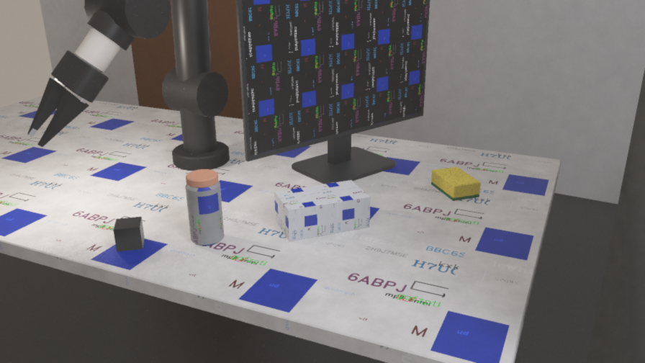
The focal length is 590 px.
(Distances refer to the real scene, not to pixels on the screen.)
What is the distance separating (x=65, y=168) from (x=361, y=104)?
74.8cm

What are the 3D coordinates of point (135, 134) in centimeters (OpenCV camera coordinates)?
(-54.2, -13.7, 170.7)

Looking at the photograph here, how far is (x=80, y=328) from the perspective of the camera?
237.7 cm

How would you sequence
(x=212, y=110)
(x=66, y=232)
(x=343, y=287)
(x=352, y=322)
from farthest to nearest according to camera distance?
(x=212, y=110) > (x=66, y=232) > (x=343, y=287) > (x=352, y=322)

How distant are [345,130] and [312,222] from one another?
381mm

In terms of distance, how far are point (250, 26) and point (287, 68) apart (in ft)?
0.421

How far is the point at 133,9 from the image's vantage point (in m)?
1.059

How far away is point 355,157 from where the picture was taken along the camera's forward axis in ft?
4.856

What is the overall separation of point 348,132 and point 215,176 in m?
0.463

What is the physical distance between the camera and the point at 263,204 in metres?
1.241

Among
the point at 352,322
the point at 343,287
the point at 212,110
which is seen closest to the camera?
the point at 352,322

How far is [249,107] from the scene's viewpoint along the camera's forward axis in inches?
47.85

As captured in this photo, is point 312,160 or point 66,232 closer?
point 66,232

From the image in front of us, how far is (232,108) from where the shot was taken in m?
2.684

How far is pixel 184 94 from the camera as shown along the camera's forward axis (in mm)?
1370

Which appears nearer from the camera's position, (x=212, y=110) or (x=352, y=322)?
(x=352, y=322)

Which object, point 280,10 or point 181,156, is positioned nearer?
point 280,10

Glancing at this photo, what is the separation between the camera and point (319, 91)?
132.2 centimetres

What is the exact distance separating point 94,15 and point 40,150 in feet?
2.085

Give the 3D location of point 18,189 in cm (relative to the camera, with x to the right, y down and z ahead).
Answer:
(-68.9, 1.7, 133.2)

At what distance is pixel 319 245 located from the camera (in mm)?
1071

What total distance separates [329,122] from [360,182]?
157 millimetres

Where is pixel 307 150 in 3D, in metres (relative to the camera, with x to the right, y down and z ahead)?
(-0.039, -0.083, 1.565)
